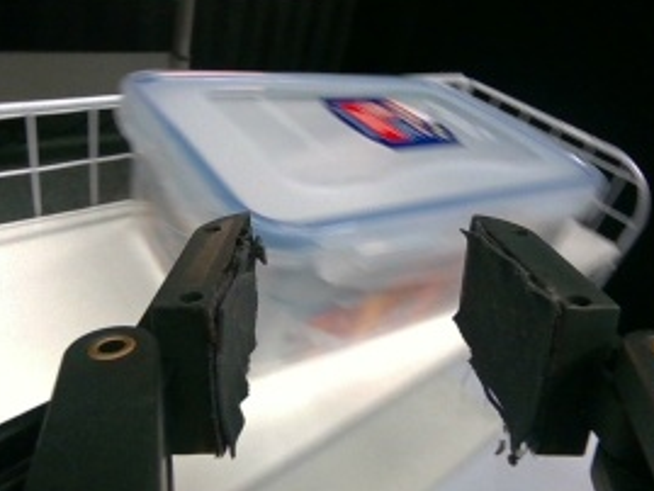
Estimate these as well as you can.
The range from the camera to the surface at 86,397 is 0.060 m.
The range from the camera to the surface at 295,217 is 0.149 m.
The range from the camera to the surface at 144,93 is 0.194 m.
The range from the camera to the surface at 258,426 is 0.169 m.
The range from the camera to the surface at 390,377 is 0.200 m.
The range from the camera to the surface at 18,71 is 1.485 m.
